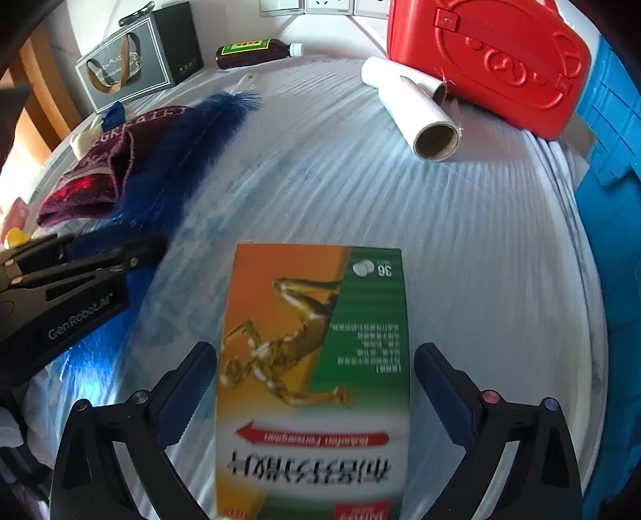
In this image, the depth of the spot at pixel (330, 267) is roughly 12.2 centimetres.
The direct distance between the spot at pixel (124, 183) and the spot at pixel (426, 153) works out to 27.5 centimetres.
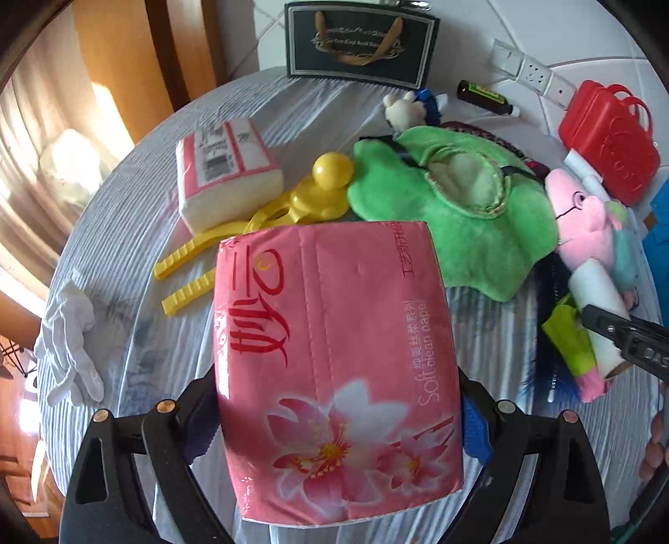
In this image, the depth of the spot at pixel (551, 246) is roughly 17.7 centimetres.
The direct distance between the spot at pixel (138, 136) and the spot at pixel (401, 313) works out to 86.1 centimetres.
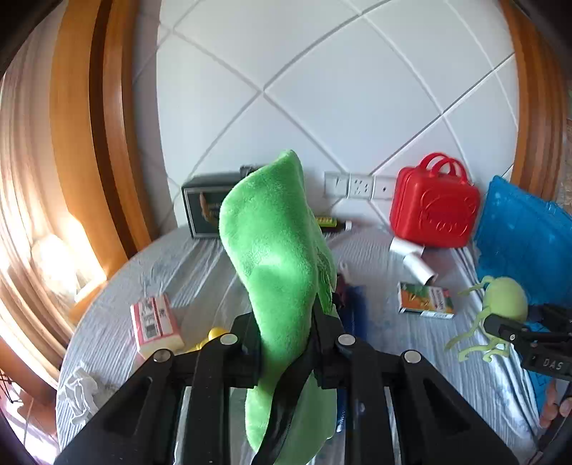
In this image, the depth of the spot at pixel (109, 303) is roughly 41.1 centimetres.
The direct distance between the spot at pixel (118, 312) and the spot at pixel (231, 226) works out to 51.5 centimetres.
